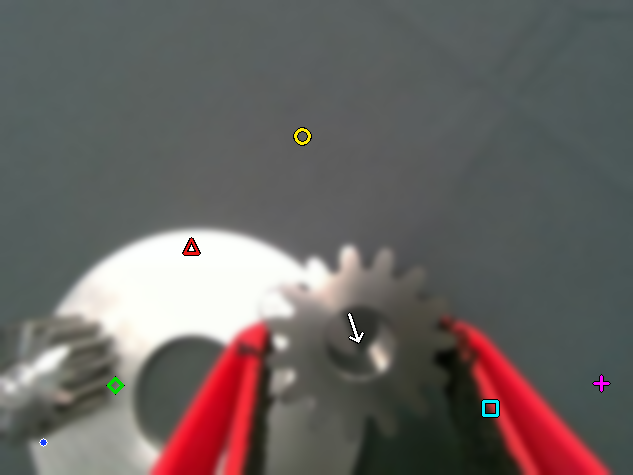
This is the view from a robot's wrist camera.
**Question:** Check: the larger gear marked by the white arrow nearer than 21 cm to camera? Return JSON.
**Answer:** {"answer": true}

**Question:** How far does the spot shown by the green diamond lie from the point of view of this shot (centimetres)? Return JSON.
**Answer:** {"answer_cm": 15.5}

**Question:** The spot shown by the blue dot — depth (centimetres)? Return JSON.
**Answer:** {"answer_cm": 15.2}

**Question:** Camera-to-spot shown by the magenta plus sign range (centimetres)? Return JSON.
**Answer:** {"answer_cm": 15.8}

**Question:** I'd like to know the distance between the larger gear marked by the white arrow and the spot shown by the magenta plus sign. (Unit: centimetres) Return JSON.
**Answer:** {"answer_cm": 10.5}

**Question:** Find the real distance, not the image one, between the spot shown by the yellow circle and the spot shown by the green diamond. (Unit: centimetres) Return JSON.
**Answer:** {"answer_cm": 13.2}

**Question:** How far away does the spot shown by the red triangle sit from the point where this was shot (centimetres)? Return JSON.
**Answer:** {"answer_cm": 16.2}

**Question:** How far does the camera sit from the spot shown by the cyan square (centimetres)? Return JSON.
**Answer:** {"answer_cm": 6.7}

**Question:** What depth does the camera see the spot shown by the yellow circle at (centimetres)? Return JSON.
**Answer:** {"answer_cm": 17.4}

